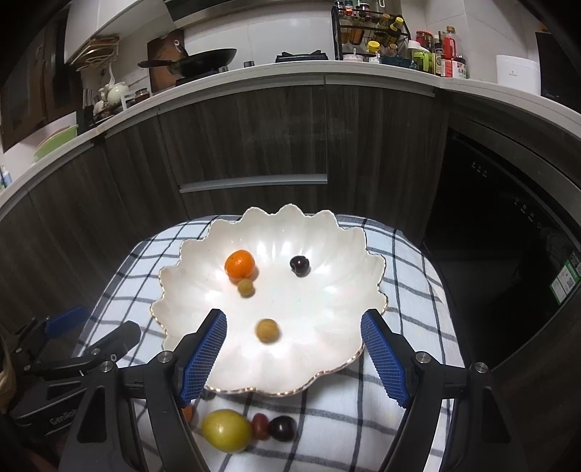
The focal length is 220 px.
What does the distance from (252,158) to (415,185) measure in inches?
22.87

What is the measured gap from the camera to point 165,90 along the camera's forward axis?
2.945 ft

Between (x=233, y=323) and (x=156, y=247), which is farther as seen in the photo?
(x=156, y=247)

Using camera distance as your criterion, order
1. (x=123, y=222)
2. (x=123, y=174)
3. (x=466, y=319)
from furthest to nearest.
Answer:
1. (x=123, y=222)
2. (x=123, y=174)
3. (x=466, y=319)

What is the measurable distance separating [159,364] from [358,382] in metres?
0.206

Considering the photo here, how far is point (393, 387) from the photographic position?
0.070 metres

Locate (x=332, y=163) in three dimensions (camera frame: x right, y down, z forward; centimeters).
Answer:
(12.5, -28.6, 68.8)

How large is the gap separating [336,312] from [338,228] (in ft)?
0.390

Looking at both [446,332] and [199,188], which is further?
[199,188]

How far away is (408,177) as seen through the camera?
68.1 cm

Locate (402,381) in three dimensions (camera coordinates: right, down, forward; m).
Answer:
(0.040, 0.048, 0.065)

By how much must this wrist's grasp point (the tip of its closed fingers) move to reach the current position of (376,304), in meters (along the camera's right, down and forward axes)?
(0.083, 0.019, 0.083)

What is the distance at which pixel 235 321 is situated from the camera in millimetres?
272

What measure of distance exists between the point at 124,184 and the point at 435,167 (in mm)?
1272

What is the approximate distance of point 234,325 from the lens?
268 mm

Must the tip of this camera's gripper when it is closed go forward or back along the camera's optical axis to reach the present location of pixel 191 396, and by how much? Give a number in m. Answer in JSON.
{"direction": "back", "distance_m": 0.064}

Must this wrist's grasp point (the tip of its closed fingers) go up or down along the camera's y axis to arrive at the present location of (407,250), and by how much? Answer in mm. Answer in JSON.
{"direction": "up", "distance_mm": 37}

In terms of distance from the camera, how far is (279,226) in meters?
0.356

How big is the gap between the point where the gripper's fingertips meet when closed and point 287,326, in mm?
144

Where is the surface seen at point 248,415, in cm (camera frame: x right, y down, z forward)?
(-4.8, 17.3, 18.4)

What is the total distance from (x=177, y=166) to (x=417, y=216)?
0.944 metres

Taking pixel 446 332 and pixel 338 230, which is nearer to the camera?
pixel 446 332

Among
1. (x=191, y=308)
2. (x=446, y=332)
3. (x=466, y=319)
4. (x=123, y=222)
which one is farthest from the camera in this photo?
(x=123, y=222)

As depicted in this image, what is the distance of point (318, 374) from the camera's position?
16.7cm

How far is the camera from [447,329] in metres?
0.223

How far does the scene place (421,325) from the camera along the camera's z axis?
23.8cm

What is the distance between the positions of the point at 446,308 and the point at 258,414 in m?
0.266
